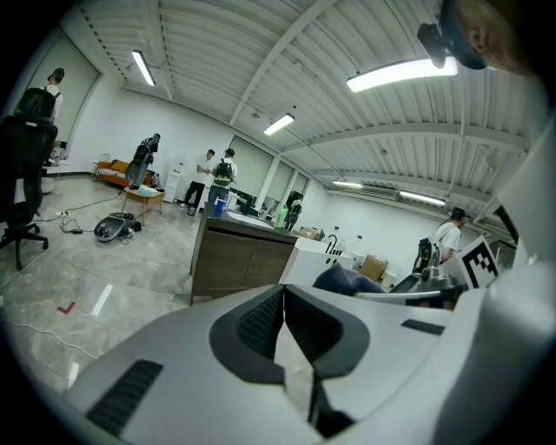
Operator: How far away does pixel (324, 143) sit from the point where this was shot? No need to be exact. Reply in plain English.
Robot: The camera is separated from pixel (324, 143) by 273 cm.
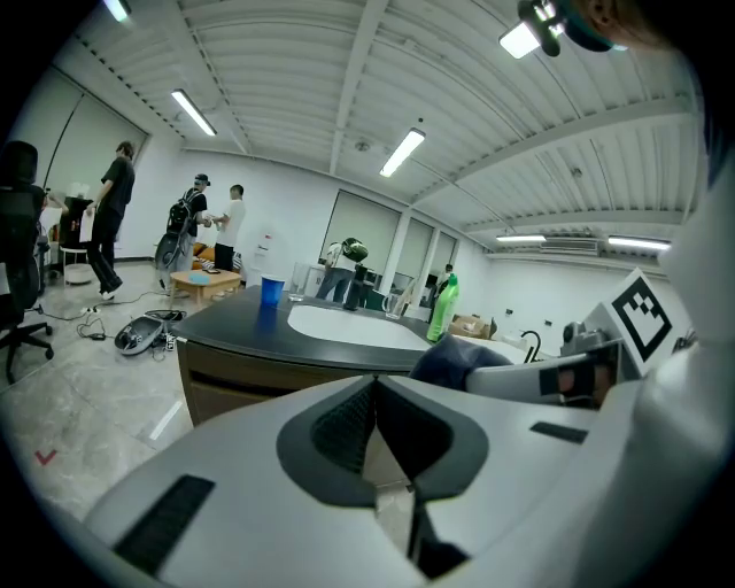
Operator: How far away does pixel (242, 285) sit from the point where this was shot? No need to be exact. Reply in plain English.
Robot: The camera is separated from pixel (242, 285) by 299 cm.
